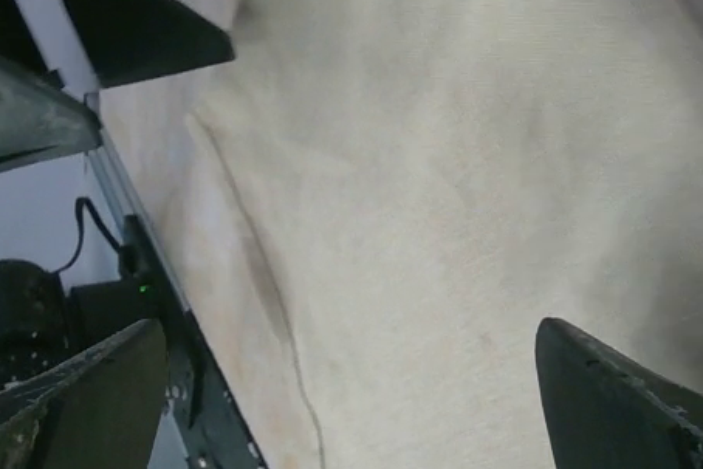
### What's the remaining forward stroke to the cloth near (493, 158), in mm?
63

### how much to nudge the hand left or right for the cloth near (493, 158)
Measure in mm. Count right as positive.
40

